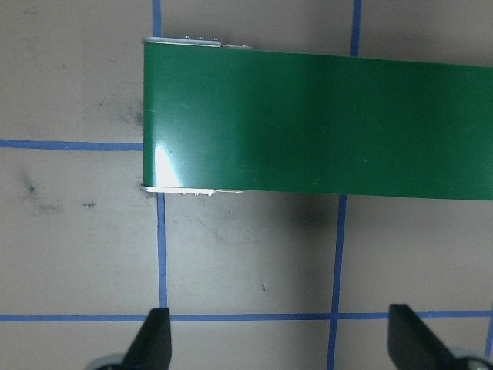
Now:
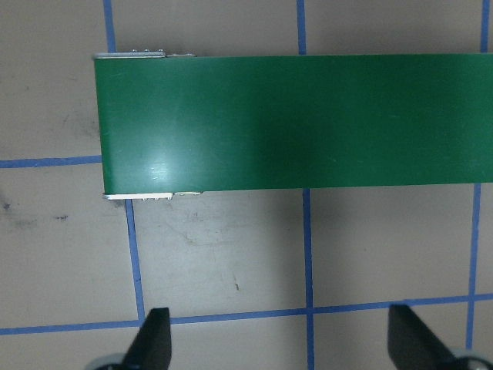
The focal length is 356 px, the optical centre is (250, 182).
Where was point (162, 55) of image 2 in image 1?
[218, 44]
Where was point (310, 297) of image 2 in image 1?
[336, 302]
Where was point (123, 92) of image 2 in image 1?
[173, 80]
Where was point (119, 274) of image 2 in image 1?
[144, 267]
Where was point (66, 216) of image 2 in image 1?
[94, 203]
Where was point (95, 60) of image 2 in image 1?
[146, 44]
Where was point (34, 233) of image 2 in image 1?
[58, 219]
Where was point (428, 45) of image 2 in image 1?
[480, 57]
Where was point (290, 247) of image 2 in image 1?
[321, 251]
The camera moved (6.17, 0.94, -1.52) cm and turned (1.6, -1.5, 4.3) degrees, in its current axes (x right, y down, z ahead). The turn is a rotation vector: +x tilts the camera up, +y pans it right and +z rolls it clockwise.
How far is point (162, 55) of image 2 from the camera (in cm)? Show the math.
In image 1: (218, 44)
Lens distortion: small
Without the rotation = (218, 44) rotated by (-1.6, 1.5, -4.3) degrees = (218, 58)
Disparity in x = 218 - 162 = 56 px
Pixels from centre = 218 - 250 = -32 px
Depth = (focal length · move right - pixels from centre · move ahead) / disparity = (356 · 6.17 - (-32) · (-1.52)) / 56 = (2196.52 - 48.64) / 56 = 2147.88 / 56 = 38.4 cm
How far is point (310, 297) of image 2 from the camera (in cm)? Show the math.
In image 1: (336, 302)
Lens distortion: small
Without the rotation = (336, 302) rotated by (-1.6, 1.5, -4.3) degrees = (356, 307)
Disparity in x = 356 - 310 = 46 px
Pixels from centre = 356 - 250 = 106 px
Depth = (focal length · move right - pixels from centre · move ahead) / disparity = (356 · 6.17 - 106 · (-1.52)) / 46 = (2196.52 - (-161.12)) / 46 = 2357.64 / 46 = 51.3 cm
